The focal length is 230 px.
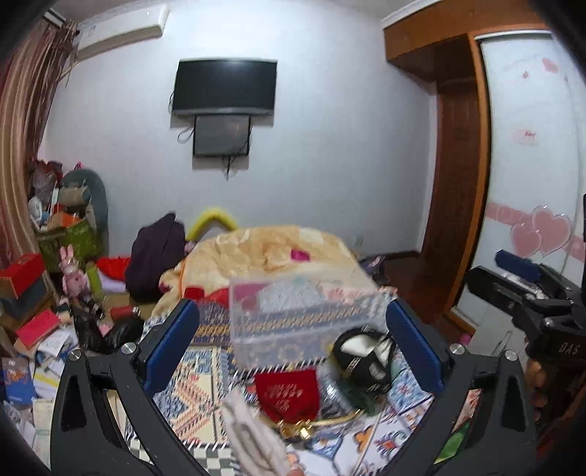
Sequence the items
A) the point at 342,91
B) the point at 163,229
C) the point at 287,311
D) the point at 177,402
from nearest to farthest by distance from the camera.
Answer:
the point at 177,402, the point at 287,311, the point at 163,229, the point at 342,91

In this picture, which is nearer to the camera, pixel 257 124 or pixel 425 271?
pixel 257 124

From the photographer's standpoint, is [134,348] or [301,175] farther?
[301,175]

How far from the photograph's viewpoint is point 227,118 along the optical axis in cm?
134.9

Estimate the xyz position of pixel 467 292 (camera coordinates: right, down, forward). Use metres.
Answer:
(1.175, 0.379, 1.159)

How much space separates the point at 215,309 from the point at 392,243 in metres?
2.127

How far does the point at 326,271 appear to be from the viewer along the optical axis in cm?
85.7

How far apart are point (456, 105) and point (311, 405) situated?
2.587 meters

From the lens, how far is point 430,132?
1.950 m

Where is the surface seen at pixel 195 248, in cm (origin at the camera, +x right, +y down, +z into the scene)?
(-43.3, 5.4, 92.9)

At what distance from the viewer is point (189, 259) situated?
2.773ft

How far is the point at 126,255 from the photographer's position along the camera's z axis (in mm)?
1470

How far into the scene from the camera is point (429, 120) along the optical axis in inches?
74.86

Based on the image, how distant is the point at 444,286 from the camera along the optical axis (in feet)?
5.837

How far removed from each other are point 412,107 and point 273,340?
96.45 inches

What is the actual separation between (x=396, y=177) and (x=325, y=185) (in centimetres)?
77.3

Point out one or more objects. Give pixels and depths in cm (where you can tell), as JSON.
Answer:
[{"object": "dark bag", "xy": [154, 253], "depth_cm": 79.7}, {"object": "clear plastic box", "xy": [297, 311]}, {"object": "black-and-white garment", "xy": [361, 361], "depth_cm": 22.0}, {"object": "wardrobe", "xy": [531, 183]}, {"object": "red pouch", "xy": [288, 395], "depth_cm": 20.0}, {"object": "white cloth", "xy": [253, 436]}]

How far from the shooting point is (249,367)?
0.287 meters
